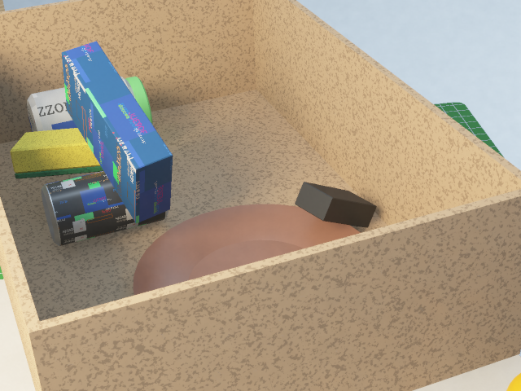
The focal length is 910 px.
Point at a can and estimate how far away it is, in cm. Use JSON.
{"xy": [86, 208], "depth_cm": 92.2}
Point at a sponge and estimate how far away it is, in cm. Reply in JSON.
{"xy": [53, 154], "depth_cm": 96.2}
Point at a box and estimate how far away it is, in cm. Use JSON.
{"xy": [117, 132], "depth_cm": 85.3}
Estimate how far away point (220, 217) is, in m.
0.962
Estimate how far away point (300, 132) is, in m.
1.136
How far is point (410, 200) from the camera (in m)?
0.900
